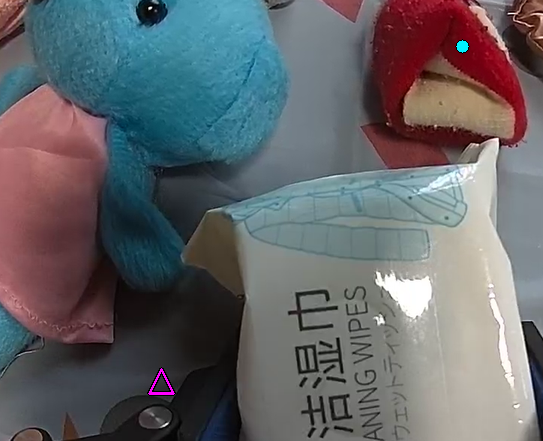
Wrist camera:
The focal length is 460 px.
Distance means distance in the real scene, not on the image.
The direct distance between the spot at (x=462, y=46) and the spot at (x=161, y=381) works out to 4.8 inches.
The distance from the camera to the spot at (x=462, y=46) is 4.3 inches.
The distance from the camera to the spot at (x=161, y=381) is 4.7 inches.
